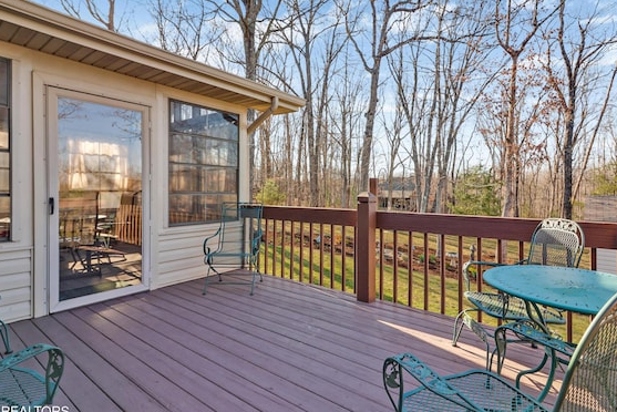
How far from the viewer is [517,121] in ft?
24.8

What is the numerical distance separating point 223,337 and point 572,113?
8.64 meters

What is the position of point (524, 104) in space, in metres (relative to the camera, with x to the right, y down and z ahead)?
(4.93, -2.31, 7.44)

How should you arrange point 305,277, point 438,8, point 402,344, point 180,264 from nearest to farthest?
point 402,344 < point 180,264 < point 305,277 < point 438,8

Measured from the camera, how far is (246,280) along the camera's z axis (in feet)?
14.4

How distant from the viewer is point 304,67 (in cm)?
1032

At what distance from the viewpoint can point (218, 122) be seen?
459cm

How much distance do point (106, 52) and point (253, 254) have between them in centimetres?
247

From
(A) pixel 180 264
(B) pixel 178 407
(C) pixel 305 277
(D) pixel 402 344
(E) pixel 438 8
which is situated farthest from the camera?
(E) pixel 438 8

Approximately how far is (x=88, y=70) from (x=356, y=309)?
349cm

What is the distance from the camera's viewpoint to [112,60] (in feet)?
10.6

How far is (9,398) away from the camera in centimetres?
131

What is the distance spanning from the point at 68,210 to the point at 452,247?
10013 mm

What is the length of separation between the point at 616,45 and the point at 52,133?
10.5m

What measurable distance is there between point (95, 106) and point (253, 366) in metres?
3.00

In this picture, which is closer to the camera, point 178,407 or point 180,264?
point 178,407

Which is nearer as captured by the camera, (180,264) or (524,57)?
(180,264)

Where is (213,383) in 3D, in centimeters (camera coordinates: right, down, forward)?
(-56, 104, 205)

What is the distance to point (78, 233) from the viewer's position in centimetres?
351

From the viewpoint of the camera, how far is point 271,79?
10447 millimetres

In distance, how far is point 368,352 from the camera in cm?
239

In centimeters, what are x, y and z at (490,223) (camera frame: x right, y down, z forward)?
(150, 14, 274)

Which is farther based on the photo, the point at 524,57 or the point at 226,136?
the point at 524,57
